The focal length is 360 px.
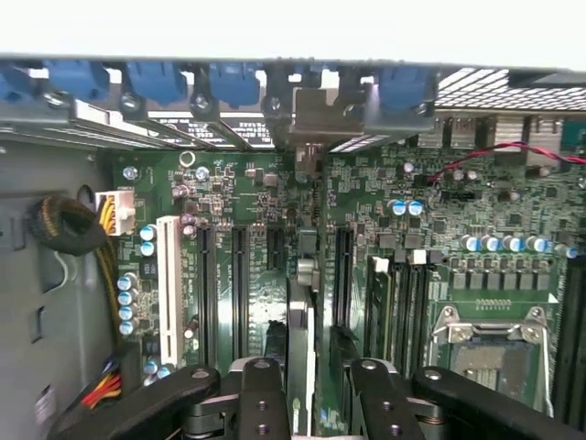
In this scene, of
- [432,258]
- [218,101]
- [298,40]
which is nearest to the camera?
[298,40]

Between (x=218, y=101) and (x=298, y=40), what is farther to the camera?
(x=218, y=101)

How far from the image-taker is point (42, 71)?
94mm

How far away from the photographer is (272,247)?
214mm

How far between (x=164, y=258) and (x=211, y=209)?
0.039 metres

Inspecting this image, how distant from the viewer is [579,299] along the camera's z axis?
0.220 m

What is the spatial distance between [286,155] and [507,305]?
166 millimetres

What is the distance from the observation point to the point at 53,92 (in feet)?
0.318

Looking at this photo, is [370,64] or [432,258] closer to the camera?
[370,64]

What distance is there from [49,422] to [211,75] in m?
0.179

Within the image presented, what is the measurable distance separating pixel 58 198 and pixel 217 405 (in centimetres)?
12.6

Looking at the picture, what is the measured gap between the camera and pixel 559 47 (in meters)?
0.060

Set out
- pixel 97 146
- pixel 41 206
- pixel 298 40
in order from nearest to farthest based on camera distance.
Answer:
pixel 298 40 < pixel 41 206 < pixel 97 146

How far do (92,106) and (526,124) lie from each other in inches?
7.66

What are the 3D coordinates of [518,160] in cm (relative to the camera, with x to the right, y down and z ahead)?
(12.0, -3.4, 18.9)

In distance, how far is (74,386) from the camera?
0.611 feet

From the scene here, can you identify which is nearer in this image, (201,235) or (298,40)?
(298,40)

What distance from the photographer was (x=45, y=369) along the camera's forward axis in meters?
0.164

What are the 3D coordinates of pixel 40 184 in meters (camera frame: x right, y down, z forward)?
(-0.112, -0.018, 0.158)

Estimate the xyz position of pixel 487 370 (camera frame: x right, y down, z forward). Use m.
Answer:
(0.124, 0.093, 0.227)

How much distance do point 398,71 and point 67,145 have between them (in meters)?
0.153

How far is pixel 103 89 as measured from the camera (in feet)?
0.303

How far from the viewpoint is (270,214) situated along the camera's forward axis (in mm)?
214
